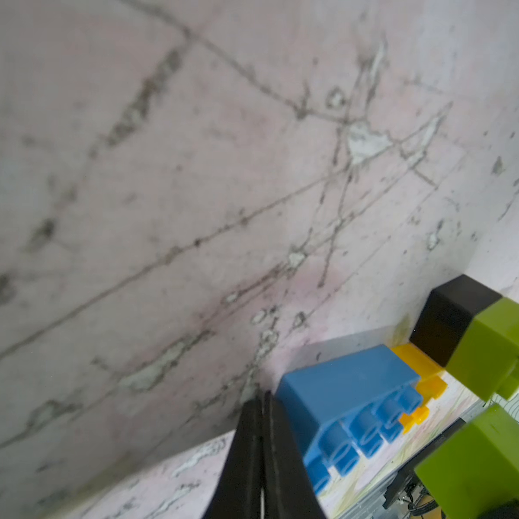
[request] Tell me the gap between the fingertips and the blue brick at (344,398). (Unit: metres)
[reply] 0.027 metres
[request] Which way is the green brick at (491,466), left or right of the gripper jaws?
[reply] right
